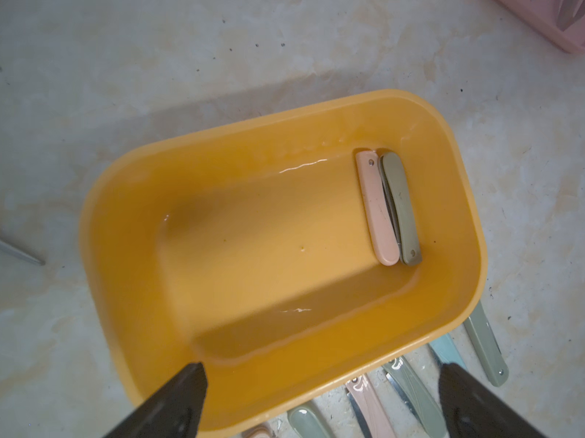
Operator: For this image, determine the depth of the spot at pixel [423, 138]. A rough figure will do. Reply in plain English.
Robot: The spot at pixel [423, 138] sits about 176 millimetres away.
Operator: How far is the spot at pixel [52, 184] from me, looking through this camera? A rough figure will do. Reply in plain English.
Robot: The camera is 197 millimetres from the spot at pixel [52, 184].
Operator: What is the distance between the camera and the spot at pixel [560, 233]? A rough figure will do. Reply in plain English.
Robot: 249 millimetres.
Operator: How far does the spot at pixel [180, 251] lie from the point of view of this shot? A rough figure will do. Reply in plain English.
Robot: Looks like 194 millimetres.
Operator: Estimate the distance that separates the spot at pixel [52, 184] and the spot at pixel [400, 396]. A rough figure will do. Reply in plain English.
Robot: I get 324 millimetres.
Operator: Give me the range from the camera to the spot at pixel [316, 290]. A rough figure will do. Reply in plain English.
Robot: 208 millimetres, roughly.
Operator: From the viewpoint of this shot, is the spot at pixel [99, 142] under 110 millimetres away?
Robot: No.
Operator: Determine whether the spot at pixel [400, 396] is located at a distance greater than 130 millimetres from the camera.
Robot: Yes.
